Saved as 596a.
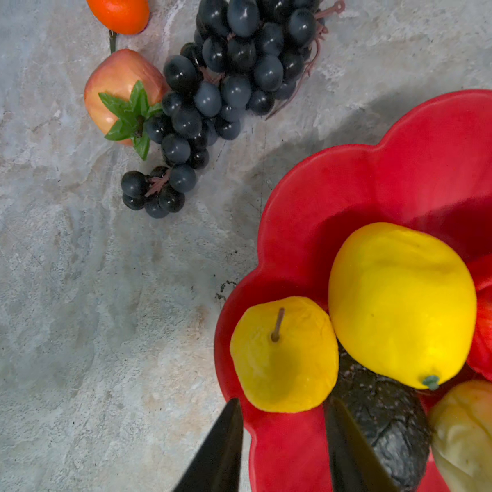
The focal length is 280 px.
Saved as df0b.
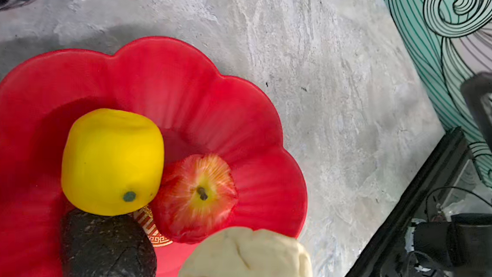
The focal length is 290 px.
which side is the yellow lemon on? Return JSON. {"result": "left"}
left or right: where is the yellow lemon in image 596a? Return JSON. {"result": "right"}
